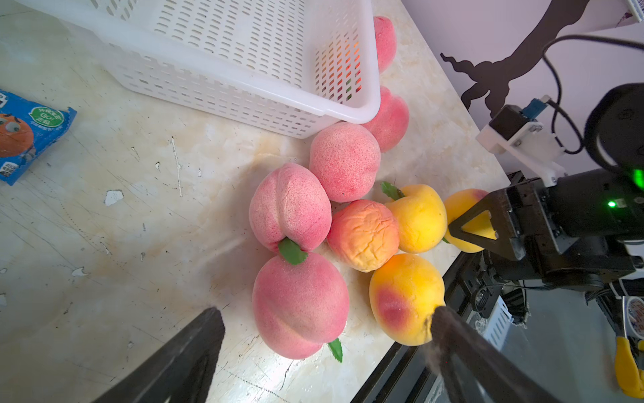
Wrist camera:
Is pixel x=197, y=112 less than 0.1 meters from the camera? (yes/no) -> no
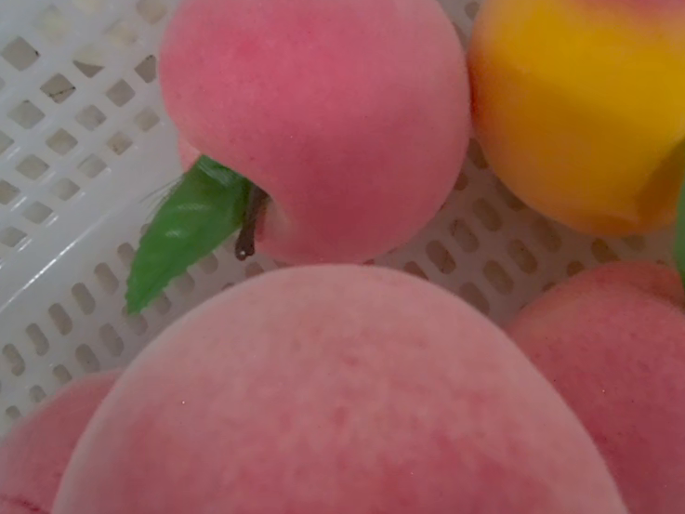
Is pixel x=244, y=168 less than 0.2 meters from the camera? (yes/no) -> yes
